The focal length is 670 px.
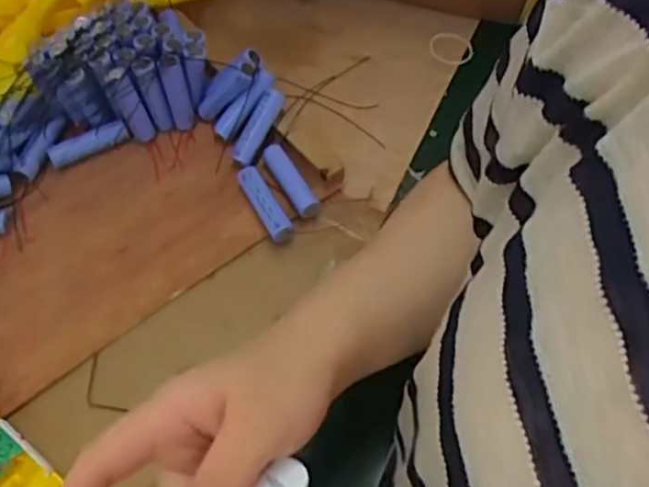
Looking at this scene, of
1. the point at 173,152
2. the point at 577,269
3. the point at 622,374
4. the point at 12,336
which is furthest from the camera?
the point at 173,152

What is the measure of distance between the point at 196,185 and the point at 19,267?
0.480 feet

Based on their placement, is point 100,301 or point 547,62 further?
point 100,301

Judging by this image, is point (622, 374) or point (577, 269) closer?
point (622, 374)

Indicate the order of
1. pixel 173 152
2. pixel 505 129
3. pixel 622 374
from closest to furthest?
1. pixel 622 374
2. pixel 505 129
3. pixel 173 152

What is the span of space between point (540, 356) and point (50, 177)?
1.359 ft

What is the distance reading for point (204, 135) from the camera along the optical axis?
55.5 cm

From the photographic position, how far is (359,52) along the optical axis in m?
0.629

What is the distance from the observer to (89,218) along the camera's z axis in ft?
1.694

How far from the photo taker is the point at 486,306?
29.5 centimetres

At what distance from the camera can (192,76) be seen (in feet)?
1.716

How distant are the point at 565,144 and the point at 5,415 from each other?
1.229 ft

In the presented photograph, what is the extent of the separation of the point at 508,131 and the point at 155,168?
311mm

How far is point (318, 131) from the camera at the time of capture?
0.542 m

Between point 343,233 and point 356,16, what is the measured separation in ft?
0.825

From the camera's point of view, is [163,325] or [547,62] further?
[163,325]

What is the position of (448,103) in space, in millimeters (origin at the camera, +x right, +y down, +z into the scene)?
(111, -127, 608)

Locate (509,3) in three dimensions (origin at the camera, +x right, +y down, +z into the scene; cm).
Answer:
(17.1, -22.3, 62.3)

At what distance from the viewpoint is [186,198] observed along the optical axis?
1.725 ft

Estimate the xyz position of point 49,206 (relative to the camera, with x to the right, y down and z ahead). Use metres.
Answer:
(-0.218, -0.029, 0.518)

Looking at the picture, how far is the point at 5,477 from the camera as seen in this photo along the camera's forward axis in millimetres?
397

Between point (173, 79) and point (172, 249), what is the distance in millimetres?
135

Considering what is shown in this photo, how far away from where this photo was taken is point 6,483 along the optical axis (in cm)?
39.6
